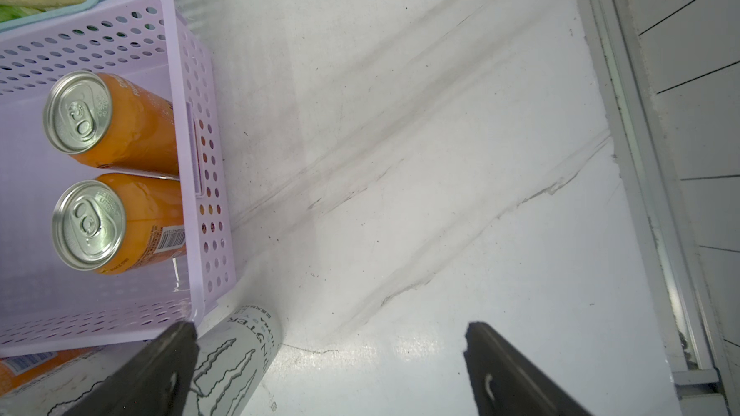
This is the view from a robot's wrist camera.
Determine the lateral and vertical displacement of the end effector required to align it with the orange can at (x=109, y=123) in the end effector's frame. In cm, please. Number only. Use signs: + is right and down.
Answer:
(-15, -4)
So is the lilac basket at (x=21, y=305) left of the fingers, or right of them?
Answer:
left
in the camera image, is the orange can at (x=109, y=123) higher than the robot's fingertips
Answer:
yes
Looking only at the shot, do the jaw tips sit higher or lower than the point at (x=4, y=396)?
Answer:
higher
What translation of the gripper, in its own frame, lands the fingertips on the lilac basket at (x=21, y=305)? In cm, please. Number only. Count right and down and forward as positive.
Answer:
(-35, 17, 15)
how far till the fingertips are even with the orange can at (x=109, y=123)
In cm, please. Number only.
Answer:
12
